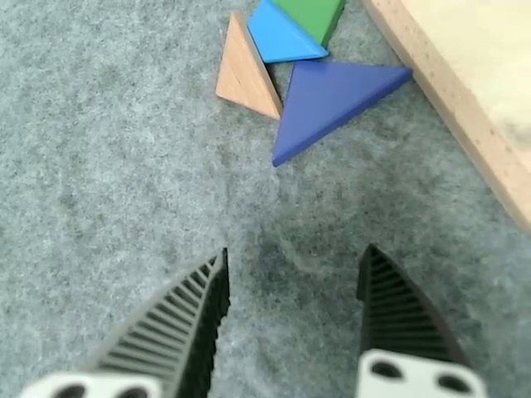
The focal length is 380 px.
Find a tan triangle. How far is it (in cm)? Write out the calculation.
Pixel: (245, 74)
Endpoints: (217, 81), (262, 62)
Size in the image = √((262 − 217)² + (81 − 62)²) = 49 px
Real size ≈ 1.9 cm
Distance from the camera = focal length × real size ÷ size in the image = 380 × 1.9 ÷ 49 = 14.7 cm
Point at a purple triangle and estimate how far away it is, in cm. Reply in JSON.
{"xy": [332, 94], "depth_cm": 14.0}
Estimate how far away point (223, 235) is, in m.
0.141
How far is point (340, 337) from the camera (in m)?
0.125
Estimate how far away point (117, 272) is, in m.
0.149
